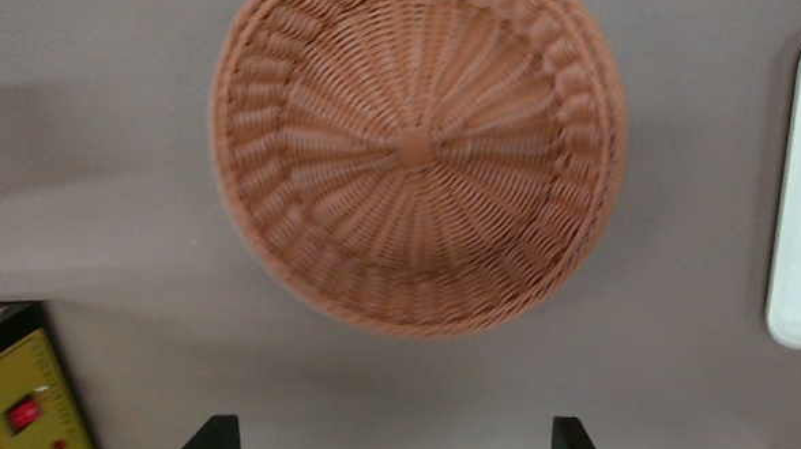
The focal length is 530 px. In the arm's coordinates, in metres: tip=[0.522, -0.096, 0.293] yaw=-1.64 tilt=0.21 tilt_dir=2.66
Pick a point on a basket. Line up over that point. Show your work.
Basket: at (418, 128)
Spot straight below the gripper: (452, 197)
Gap right in the image: about -0.025 m
Gap up in the image: about 0.055 m
Image right, in the arm's axes = (cos(yaw), sin(yaw)) = (cos(-1.64), sin(-1.64)) = (-0.069, -0.998)
Image up, in the arm's axes = (-sin(yaw), cos(yaw)) = (0.998, -0.069)
Move = gap right * image right + gap up * image up = -0.025 * (-0.069, -0.998) + 0.055 * (0.998, -0.069) = (0.057, 0.021) m
New position = tip + move = (0.522, -0.096) + (0.057, 0.021) = (0.579, -0.075) m
Distance to move = sqrt(0.057^2 + 0.021^2) = 0.061 m
Already lined up (within 0.02 m)? 0.061 >= 0.02, so no
